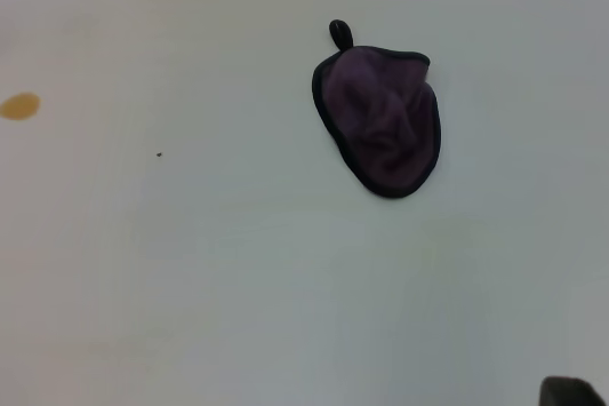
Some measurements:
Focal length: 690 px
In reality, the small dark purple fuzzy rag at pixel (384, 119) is 121 mm wide.
